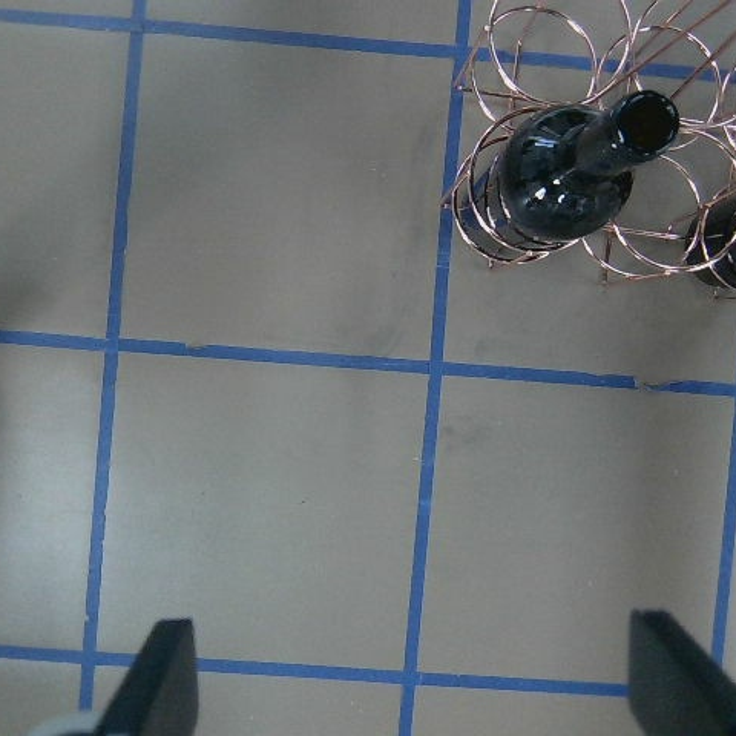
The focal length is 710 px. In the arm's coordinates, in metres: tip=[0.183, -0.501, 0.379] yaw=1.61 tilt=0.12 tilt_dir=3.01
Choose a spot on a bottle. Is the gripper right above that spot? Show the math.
Bottle: at (560, 180)
Spot straight below the gripper: (362, 459)
Error right in the image ~ 0.097 m
Error up in the image ~ 0.156 m
Image right, in the arm's axes = (cos(yaw), sin(yaw)) = (cos(1.61), sin(1.61)) = (-0.039, 0.999)
Image up, in the arm's axes = (-sin(yaw), cos(yaw)) = (-0.999, -0.039)
Move = error right * image right + error up * image up = 0.097 * (-0.039, 0.999) + 0.156 * (-0.999, -0.039) = (-0.160, 0.091) m
Goal = tip + move = (0.183, -0.501) + (-0.160, 0.091) = (0.023, -0.410) m
Distance to move = sqrt((-0.160)**2 + 0.091**2) = 0.184 m
Lined up (within 0.02 m)? 0.184 >= 0.02, so no
